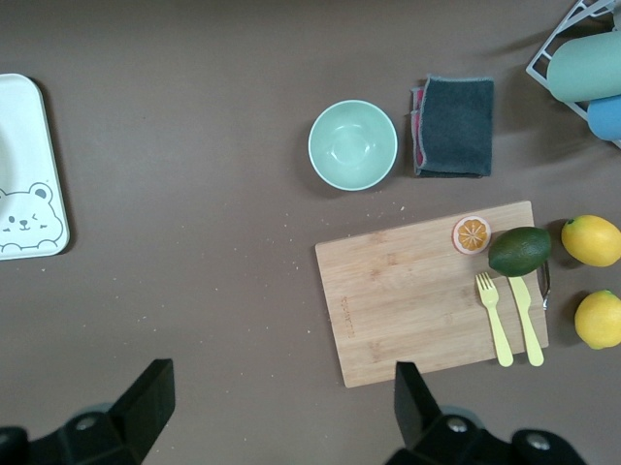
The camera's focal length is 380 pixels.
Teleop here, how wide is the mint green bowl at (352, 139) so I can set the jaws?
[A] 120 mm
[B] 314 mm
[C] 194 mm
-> A
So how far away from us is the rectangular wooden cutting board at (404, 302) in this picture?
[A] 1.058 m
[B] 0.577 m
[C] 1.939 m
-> B
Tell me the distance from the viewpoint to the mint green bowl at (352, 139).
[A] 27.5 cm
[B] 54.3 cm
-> B
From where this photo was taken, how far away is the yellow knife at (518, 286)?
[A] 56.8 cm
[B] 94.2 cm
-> A
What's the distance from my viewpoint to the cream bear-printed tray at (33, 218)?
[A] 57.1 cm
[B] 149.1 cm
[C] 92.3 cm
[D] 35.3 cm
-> A
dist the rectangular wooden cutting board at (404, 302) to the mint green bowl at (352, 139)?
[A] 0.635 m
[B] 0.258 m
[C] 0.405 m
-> B
